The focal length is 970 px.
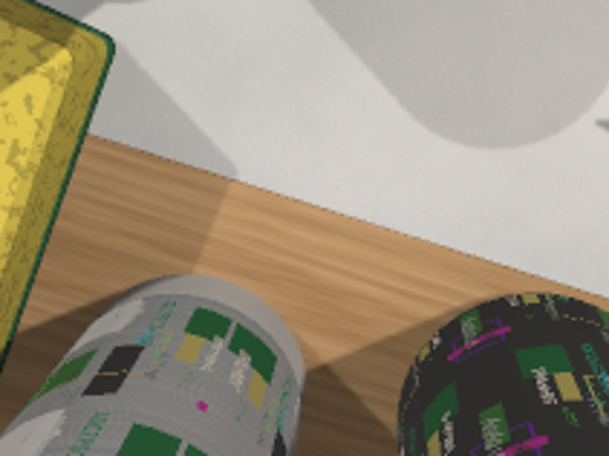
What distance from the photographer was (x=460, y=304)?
9.16 inches

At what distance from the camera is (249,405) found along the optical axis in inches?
7.36

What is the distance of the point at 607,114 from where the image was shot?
0.719 ft

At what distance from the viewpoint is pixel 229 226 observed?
9.14 inches

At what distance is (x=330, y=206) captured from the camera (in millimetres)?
230
